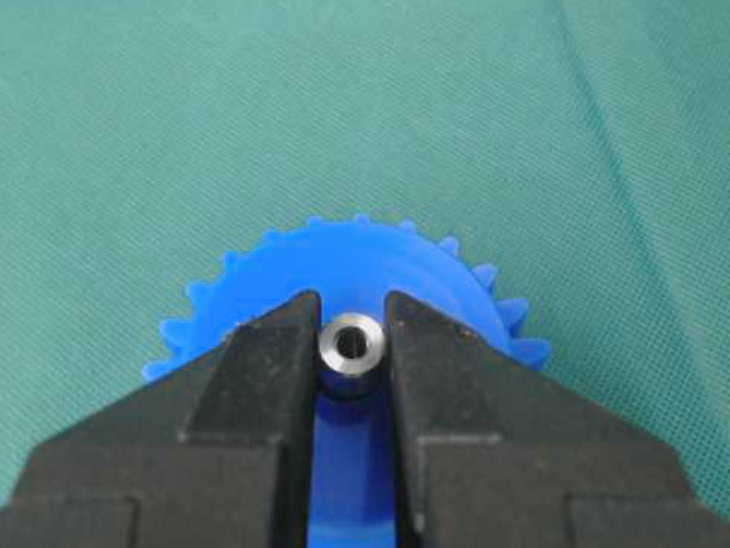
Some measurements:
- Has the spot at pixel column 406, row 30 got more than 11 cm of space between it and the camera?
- yep
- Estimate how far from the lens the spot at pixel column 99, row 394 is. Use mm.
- approximately 214 mm
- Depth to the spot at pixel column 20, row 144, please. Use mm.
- approximately 246 mm
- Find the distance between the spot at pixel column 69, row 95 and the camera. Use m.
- approximately 0.253 m
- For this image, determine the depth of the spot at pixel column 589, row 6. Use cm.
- approximately 26.7 cm
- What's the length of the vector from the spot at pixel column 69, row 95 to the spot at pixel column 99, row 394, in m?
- approximately 0.085 m
